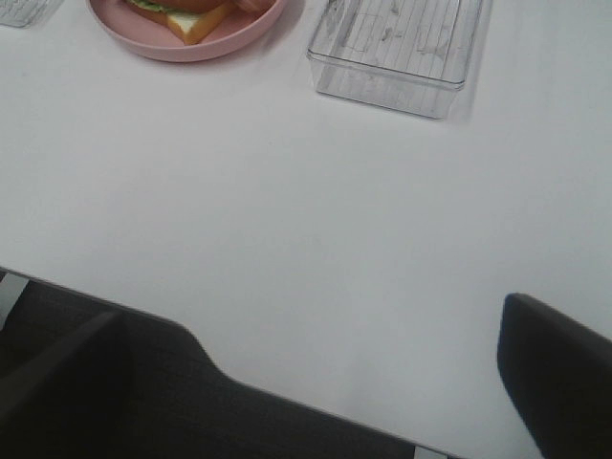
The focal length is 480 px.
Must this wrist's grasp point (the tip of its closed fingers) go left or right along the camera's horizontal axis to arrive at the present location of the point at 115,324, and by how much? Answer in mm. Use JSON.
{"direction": "left", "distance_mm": 45}

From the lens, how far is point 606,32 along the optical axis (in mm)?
469

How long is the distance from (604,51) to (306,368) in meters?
0.405

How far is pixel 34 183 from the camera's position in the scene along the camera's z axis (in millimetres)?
402

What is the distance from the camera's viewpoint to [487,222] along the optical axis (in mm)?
376

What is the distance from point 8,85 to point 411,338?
16.85 inches

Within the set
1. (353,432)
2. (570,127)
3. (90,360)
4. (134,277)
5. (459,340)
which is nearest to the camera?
(90,360)

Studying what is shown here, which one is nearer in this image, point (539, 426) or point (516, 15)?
point (539, 426)

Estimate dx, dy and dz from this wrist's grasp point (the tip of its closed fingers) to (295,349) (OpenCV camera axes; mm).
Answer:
(-8, 64, 213)

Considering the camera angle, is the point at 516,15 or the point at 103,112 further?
the point at 516,15

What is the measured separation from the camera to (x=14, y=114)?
1.435 feet

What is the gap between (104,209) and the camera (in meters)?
0.388

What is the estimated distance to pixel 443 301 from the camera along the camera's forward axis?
0.346 m

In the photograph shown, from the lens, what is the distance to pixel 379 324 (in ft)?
1.114

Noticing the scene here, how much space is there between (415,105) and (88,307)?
0.311 metres

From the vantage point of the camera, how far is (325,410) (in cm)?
31.5

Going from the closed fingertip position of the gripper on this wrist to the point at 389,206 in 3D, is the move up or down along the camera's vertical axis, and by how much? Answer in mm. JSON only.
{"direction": "up", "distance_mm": 36}

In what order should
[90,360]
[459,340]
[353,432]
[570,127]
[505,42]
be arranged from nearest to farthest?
[90,360] < [353,432] < [459,340] < [570,127] < [505,42]

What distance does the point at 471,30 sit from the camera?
47.4 cm

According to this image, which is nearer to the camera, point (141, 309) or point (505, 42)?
point (141, 309)

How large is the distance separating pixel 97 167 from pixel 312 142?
0.603 ft

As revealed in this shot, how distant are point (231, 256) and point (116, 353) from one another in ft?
0.834

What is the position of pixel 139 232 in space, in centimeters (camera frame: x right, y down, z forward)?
(-13.1, 1.6, 37.7)

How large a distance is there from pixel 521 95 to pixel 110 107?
372mm

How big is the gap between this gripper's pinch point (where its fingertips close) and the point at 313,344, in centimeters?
22.2

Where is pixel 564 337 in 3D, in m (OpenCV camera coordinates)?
(0.050, 0.024, 0.094)

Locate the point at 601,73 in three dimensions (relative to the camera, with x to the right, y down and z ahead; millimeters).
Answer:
(273, -128, 445)
